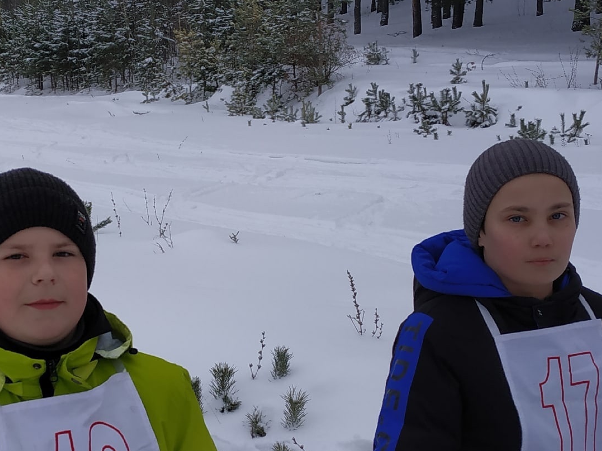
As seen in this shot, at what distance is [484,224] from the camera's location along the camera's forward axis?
1965 mm

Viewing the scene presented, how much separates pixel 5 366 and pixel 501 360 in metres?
1.08

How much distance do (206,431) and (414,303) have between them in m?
0.59

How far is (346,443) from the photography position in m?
4.20

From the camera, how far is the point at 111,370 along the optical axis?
1543 mm

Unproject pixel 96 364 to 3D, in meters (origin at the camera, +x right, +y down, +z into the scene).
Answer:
(-0.42, 0.29, 1.54)

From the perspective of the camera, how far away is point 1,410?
136cm

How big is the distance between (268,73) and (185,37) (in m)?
3.61

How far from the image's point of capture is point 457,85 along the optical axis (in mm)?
14132

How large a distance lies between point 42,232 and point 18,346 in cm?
23

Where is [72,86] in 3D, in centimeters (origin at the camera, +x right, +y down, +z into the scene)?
(-786, -476, 2551)

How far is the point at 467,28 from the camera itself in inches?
1095

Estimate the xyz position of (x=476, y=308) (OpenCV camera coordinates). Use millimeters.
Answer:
(392, 191, 1853)

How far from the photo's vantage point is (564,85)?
14497mm

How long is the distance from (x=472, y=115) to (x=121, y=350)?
10.9 meters

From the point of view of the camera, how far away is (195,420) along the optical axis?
1654 millimetres

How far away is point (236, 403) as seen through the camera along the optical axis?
15.2ft
